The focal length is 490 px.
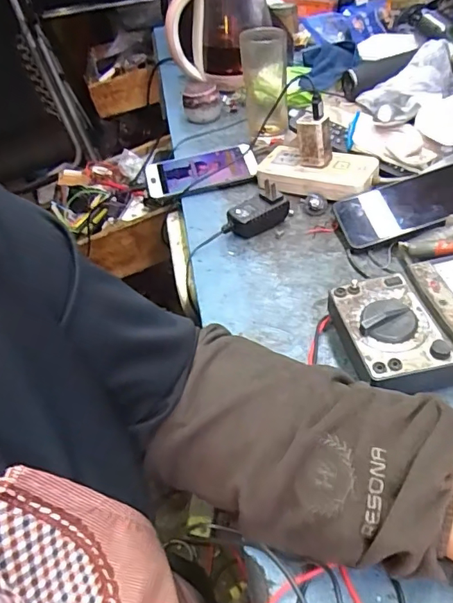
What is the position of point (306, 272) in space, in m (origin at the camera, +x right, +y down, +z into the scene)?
(0.088, -0.031, 0.533)

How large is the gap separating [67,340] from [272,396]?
12.9 centimetres

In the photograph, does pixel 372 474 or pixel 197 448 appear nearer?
pixel 372 474

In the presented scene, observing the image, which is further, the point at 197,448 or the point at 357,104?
the point at 357,104

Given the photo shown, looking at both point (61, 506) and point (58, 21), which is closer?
point (61, 506)

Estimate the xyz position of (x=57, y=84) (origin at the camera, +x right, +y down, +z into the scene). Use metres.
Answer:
(-0.624, -0.805, 1.866)

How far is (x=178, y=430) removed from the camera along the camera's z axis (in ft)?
1.074

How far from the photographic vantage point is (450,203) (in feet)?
1.749

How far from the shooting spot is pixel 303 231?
1.941ft

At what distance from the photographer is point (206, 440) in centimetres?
32.2

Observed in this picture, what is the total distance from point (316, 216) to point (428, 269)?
19.6 centimetres

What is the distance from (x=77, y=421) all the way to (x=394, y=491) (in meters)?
0.178

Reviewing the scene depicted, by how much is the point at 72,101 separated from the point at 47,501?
190.1 cm

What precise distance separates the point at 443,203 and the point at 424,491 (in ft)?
1.241

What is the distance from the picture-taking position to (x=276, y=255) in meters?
0.562

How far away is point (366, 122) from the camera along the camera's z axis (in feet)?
2.110

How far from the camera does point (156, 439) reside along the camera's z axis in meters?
0.331

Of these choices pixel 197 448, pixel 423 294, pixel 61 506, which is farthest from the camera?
pixel 423 294

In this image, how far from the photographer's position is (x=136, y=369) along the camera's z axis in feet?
1.022

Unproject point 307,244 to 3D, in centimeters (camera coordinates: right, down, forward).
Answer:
(9.5, -6.7, 57.1)

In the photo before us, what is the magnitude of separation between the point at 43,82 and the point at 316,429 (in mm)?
1942

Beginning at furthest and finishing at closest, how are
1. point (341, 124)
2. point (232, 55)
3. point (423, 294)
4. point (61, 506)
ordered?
1. point (232, 55)
2. point (341, 124)
3. point (423, 294)
4. point (61, 506)

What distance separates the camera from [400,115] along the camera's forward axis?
625mm
